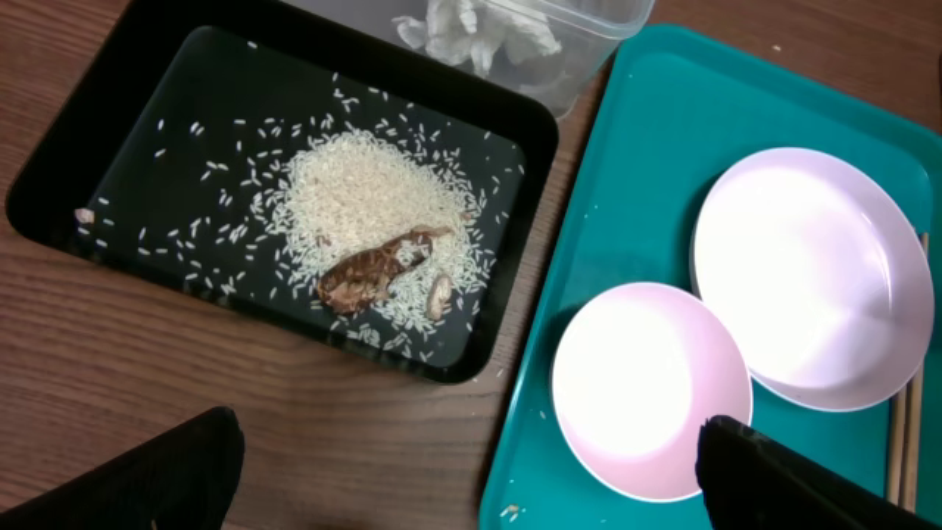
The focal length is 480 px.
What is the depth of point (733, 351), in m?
0.28
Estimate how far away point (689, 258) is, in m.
0.33
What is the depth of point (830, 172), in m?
0.35
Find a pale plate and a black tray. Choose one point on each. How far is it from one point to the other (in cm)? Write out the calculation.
Pale plate: at (813, 280), depth ≈ 34.5 cm
Black tray: at (208, 61), depth ≈ 31.6 cm
Difference across the image ≈ 44.9 cm
Depth difference = 34.5 − 31.6 = 2.9 cm
Total distance = √(difference across the image² + depth difference²) = √(44.9² + 2.9²) = 45.0 cm
